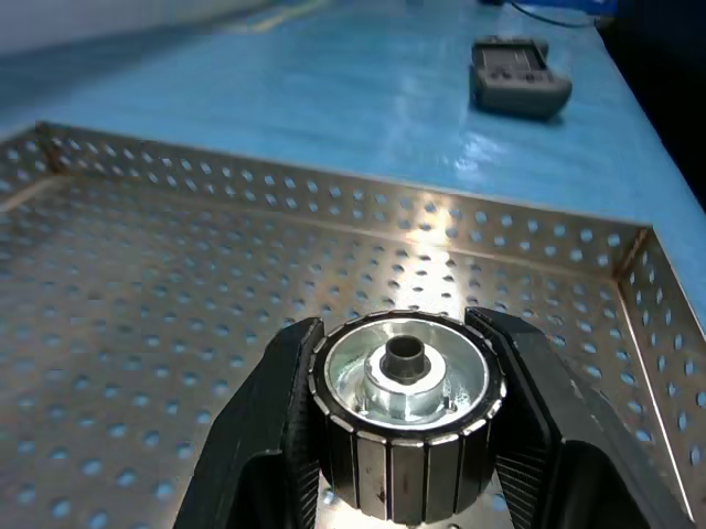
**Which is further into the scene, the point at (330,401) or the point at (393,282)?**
Looking at the point at (330,401) and the point at (393,282), the one further back is the point at (393,282).

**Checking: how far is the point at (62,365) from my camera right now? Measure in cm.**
Relative to the camera, the point at (62,365) sits at a depth of 20.3 centimeters.

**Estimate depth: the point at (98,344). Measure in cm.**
The point at (98,344) has a depth from the camera of 21.3 centimeters.

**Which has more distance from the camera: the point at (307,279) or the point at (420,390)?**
Between the point at (420,390) and the point at (307,279), the more distant from the lens is the point at (307,279).

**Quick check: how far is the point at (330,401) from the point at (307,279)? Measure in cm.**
The point at (330,401) and the point at (307,279) sit about 18.7 centimeters from each other.

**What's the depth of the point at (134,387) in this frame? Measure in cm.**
From the look of it, the point at (134,387) is 19.6 centimeters from the camera.

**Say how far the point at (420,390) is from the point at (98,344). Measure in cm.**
A string stretched from the point at (420,390) to the point at (98,344) would measure 19.9 centimeters.

